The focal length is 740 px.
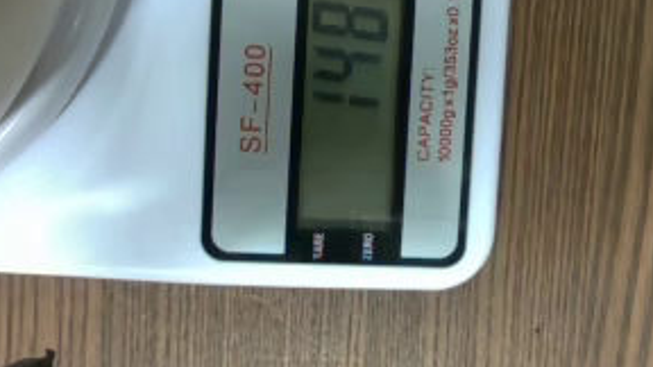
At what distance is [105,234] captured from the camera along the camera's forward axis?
16.0 centimetres

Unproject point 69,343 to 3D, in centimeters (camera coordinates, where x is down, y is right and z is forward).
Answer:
(3.8, -6.1, 18.8)

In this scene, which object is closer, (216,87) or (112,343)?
(216,87)

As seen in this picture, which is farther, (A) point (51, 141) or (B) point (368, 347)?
(B) point (368, 347)

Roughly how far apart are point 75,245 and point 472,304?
3.52 inches

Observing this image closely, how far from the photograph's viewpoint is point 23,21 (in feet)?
0.33

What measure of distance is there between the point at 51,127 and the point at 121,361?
0.06m

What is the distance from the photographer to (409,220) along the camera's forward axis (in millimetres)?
158

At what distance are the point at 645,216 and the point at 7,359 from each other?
0.515 feet

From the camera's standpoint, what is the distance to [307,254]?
15.8cm

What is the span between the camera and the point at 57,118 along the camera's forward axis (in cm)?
15.7

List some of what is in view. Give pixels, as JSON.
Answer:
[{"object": "bowl", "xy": [14, 55]}]

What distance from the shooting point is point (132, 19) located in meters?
0.15

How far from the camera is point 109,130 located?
0.514 ft

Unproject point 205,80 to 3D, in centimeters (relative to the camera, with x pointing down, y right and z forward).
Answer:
(-2.1, -2.4, 15.4)

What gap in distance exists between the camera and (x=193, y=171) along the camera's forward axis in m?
0.16

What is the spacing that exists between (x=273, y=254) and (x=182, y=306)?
37mm
